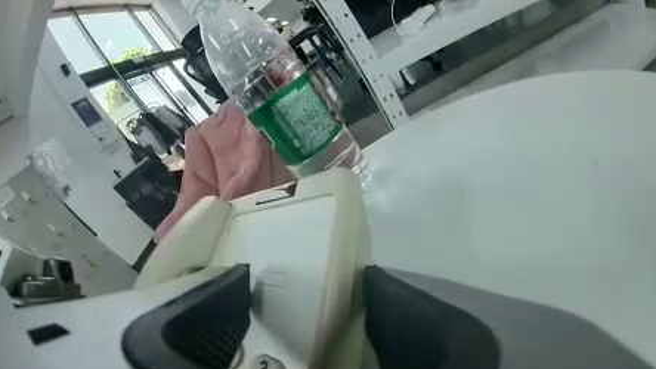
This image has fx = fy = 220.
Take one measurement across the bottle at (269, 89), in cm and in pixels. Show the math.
True size ≈ 5.6 cm
Opposite edges: (243, 108), (303, 65)
Size in the image = √((303 - 243)² + (108 - 65)²) = 74 px
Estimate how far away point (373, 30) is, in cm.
123.6
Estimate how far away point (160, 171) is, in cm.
311.1
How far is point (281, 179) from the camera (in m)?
0.958
